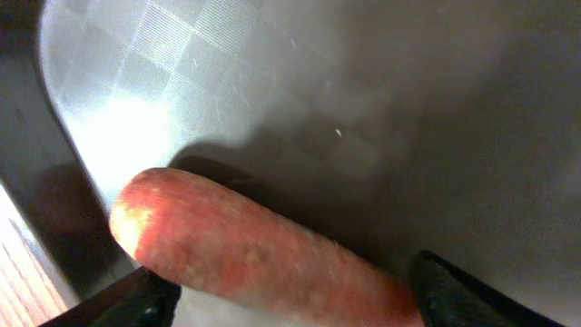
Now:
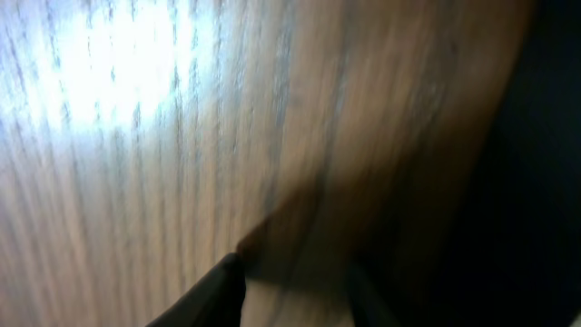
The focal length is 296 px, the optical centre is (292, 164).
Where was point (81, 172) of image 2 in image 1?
out of view
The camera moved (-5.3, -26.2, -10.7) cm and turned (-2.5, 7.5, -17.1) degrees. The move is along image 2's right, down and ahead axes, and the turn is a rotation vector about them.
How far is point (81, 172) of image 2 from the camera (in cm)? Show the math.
Match in image 1: out of view, so can't triangulate
Depth by eye ≈ 8.2 cm
